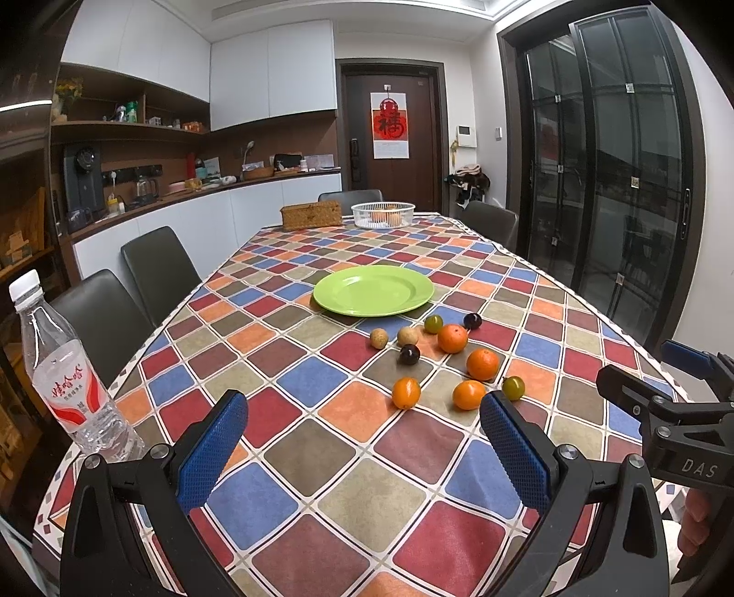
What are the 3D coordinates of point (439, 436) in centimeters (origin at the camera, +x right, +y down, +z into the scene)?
(7.3, 12.1, 25.0)

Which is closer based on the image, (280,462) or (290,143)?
(280,462)

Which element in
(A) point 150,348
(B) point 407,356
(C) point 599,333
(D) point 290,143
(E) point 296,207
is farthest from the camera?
(D) point 290,143

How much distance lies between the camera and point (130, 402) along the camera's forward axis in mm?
283

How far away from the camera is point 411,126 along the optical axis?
221.4cm

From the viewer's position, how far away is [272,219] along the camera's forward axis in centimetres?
207.9

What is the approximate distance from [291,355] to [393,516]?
0.255m

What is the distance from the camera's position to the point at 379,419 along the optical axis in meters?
0.276

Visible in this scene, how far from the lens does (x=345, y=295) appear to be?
0.525m

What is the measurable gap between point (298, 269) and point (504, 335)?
502 millimetres

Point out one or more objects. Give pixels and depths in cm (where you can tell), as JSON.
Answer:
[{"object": "empty green plate", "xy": [374, 289], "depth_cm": 54.4}, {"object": "white basket", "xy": [383, 215], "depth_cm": 100.0}, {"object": "wicker box", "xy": [312, 215], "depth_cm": 111.5}, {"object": "water bottle", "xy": [64, 381]}, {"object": "green fruit", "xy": [513, 387], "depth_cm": 27.1}]

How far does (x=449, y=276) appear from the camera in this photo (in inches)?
23.85

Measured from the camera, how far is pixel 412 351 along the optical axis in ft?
1.128

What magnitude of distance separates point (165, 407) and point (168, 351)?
148 millimetres

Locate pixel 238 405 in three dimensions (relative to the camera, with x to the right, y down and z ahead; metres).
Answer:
(-0.049, 0.037, 0.099)

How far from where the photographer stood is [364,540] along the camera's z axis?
0.163 metres

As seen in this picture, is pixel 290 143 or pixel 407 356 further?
pixel 290 143

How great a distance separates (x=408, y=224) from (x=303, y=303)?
718 millimetres
